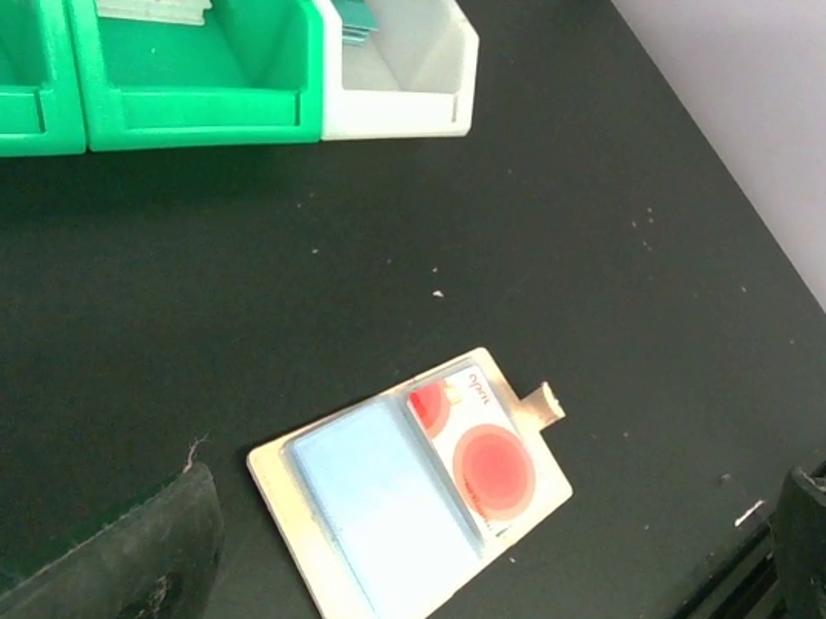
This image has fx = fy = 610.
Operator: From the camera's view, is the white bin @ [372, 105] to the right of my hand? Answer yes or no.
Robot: no
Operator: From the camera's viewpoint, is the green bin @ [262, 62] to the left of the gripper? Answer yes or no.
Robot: yes
